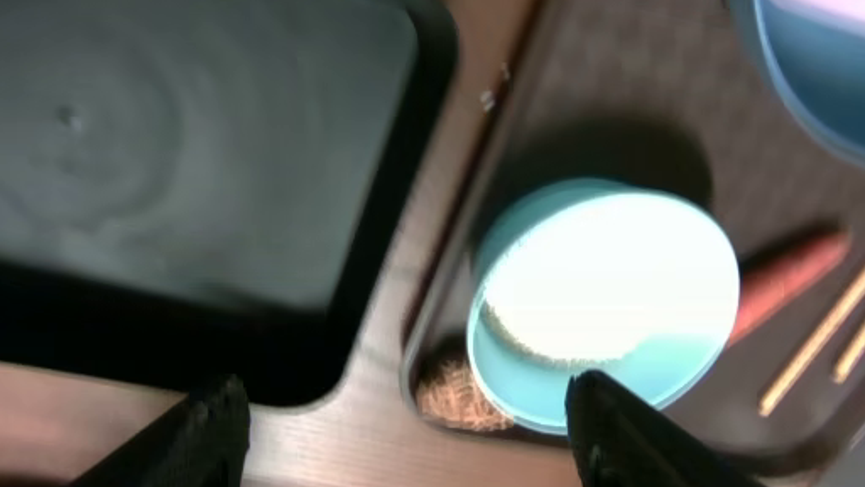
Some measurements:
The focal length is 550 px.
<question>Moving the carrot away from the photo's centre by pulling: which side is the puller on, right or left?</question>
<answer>Right.</answer>
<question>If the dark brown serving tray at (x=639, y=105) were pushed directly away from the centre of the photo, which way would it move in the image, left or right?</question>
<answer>Right.</answer>
